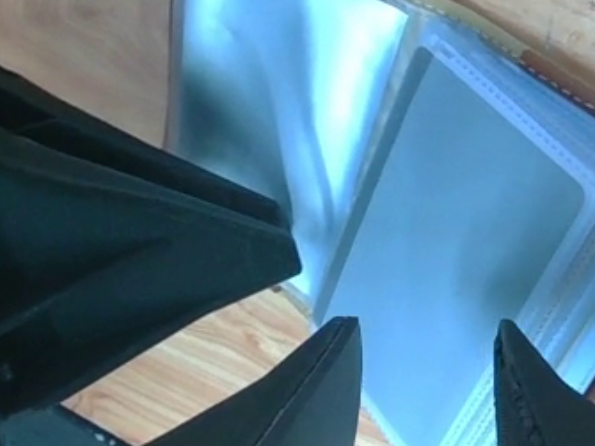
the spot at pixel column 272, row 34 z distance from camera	0.20 m.
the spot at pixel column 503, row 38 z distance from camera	0.16 m.
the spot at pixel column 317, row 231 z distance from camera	0.20 m.
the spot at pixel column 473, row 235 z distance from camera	0.16 m.
